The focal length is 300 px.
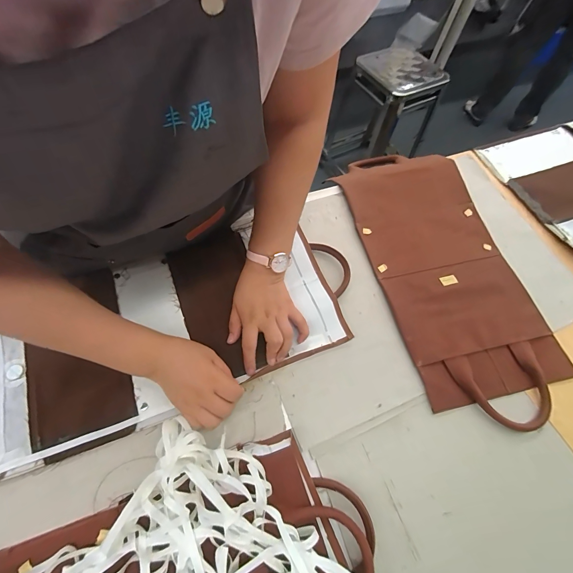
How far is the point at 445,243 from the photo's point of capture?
55.8 centimetres

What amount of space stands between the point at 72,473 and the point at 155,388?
12.8cm

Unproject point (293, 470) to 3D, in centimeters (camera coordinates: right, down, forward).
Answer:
(0.8, 22.2, 36.7)

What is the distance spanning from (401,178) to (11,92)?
23.32 inches

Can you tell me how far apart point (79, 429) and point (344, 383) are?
34.7cm

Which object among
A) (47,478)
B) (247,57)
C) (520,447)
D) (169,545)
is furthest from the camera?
(520,447)

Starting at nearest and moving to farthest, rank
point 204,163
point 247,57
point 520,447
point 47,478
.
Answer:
1. point 247,57
2. point 204,163
3. point 47,478
4. point 520,447

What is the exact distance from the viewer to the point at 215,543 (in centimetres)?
31.1

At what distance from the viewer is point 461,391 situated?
17.34 inches

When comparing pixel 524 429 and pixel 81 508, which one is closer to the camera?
pixel 81 508

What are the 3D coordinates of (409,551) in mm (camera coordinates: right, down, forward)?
(141, 305, 358)

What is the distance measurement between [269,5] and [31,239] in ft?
1.14

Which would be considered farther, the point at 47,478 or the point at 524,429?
the point at 524,429

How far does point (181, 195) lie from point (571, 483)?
1.917ft

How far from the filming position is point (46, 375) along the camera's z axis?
383 mm

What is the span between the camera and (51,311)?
302 millimetres

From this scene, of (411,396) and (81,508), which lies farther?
(411,396)

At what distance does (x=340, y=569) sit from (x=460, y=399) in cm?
26.2

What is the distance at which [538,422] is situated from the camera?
1.394 ft

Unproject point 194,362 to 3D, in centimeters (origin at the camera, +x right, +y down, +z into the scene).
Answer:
(-11.0, 8.9, 35.4)

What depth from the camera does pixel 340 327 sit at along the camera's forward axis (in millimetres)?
461

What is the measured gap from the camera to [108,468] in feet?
1.17

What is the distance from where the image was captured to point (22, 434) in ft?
1.16
